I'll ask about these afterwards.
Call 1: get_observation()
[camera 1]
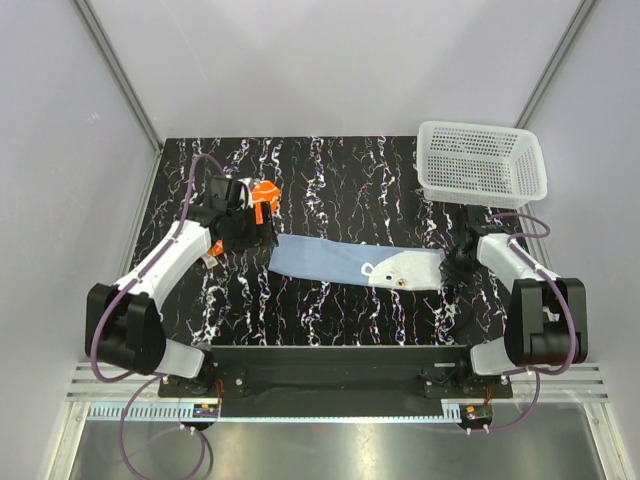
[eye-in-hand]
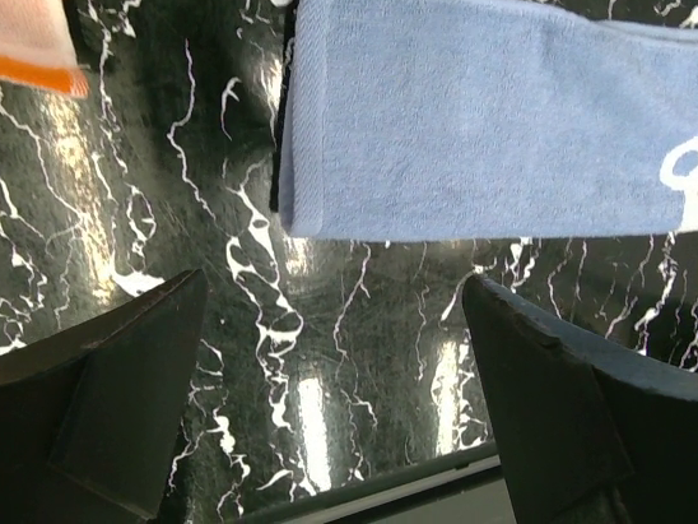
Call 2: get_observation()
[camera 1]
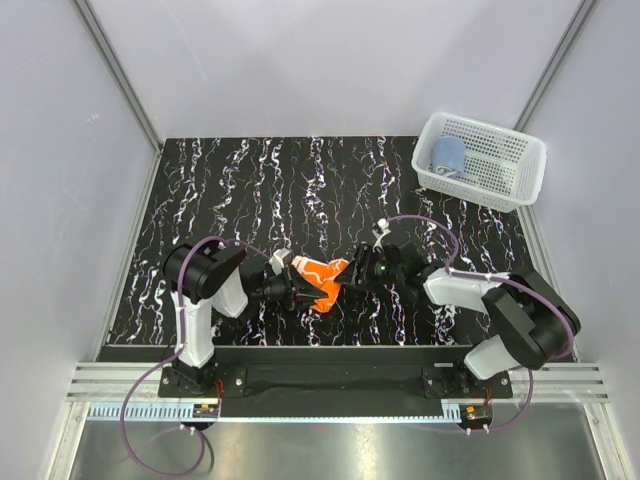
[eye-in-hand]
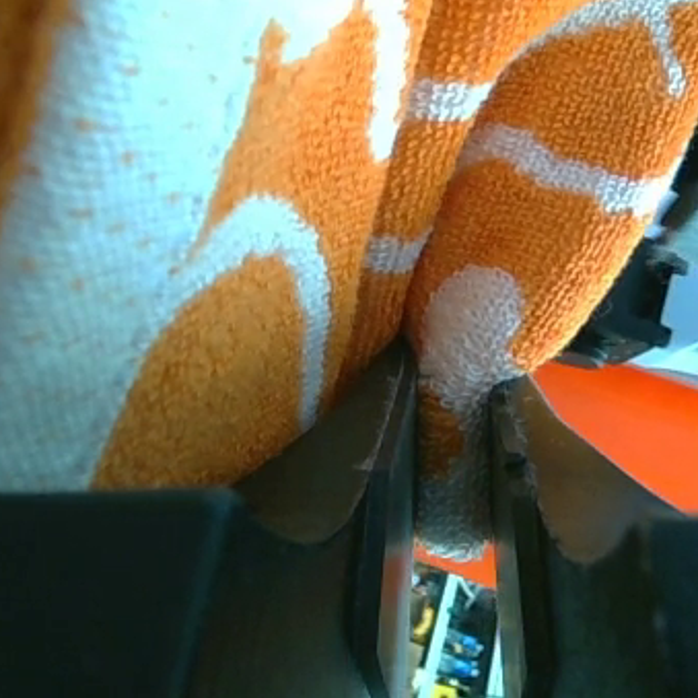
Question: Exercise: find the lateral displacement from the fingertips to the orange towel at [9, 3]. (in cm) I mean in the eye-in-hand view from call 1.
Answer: Left 11.7 centimetres

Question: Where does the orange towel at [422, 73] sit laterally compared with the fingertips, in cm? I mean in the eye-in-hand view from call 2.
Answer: Left 0.4 centimetres

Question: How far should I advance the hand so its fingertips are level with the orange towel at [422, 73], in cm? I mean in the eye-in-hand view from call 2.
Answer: 1.3 centimetres

